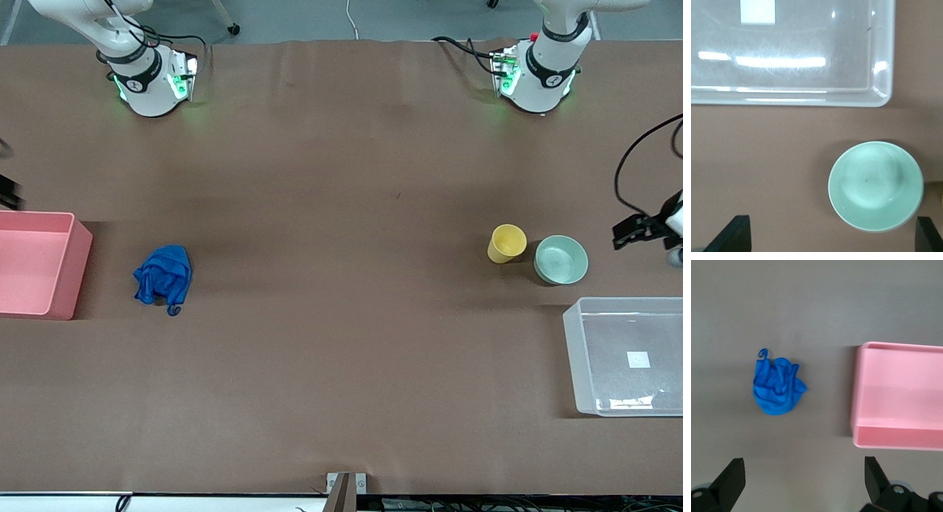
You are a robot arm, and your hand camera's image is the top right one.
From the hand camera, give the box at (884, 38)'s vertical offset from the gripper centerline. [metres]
Up 0.15 m.

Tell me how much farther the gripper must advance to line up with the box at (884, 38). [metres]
Around 0.15 m.

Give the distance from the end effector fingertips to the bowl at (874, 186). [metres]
Around 0.24 m.

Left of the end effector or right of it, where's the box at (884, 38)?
Right.

